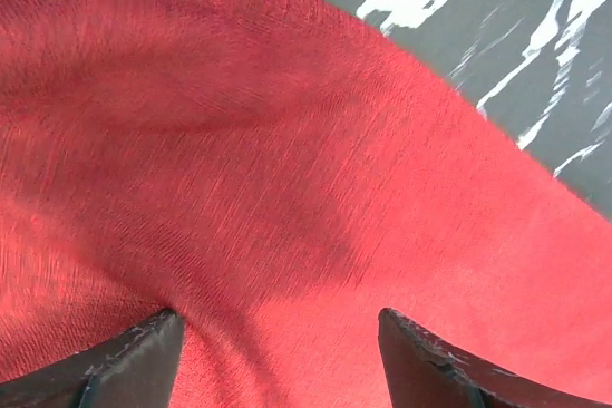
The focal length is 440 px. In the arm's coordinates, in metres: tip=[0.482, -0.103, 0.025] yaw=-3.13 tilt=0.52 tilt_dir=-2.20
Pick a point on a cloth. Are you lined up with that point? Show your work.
Cloth: pixel (229, 156)
Spot straight below the gripper: (273, 309)
Error right in the image: about -0.012 m
Error up in the image: about 0.053 m
Image right, in the arm's axes = (cos(yaw), sin(yaw)) = (cos(-3.13), sin(-3.13)) = (-1.000, -0.012)
Image up, in the arm's axes = (-sin(yaw), cos(yaw)) = (0.012, -1.000)
Move = error right * image right + error up * image up = -0.012 * (-1.000, -0.012) + 0.053 * (0.012, -1.000) = (0.013, -0.053) m
New position = tip + move = (0.482, -0.103) + (0.013, -0.053) = (0.495, -0.156) m
Length of the move = sqrt(0.013^2 + (-0.053)^2) = 0.055 m
Lined up (within 0.02 m)? 0.055 >= 0.02, so no
